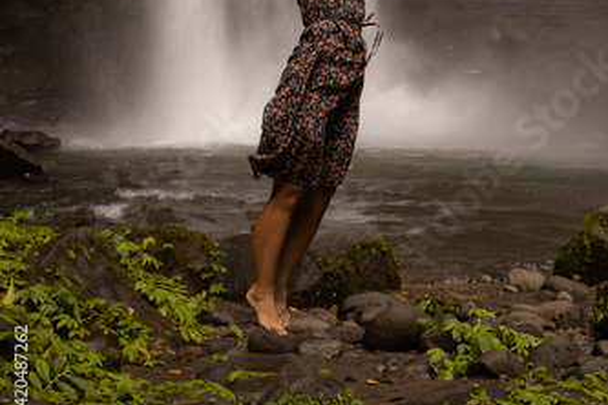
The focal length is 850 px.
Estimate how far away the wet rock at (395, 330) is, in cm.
378.1
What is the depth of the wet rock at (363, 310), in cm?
443.0
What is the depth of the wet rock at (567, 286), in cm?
517.6
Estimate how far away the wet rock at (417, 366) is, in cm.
341.8
